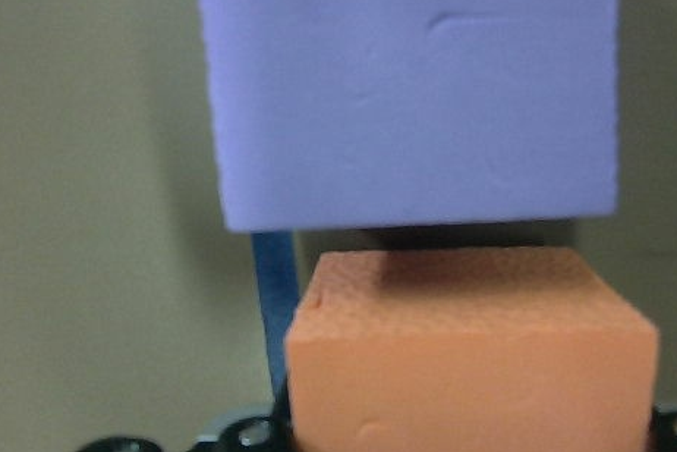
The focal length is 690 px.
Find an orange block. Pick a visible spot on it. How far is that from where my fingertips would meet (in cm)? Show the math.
Where the fingertips would meet: at (452, 367), depth ≈ 15.9 cm
Orange block: at (471, 385), depth ≈ 10.4 cm
Forward = object depth − fingertip depth = 10.4 − 15.9 = -5.5 cm
Right of the fingertips ≈ -0.1 cm
Down from the fingertips ≈ -1.1 cm
Total distance = √(forward² + right² + down²) = √((-5.5)² + (-0.1)² + (-1.1)²) = 5.6 cm
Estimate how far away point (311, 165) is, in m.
0.102
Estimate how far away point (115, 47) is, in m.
0.162
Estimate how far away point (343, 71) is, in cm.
10.0
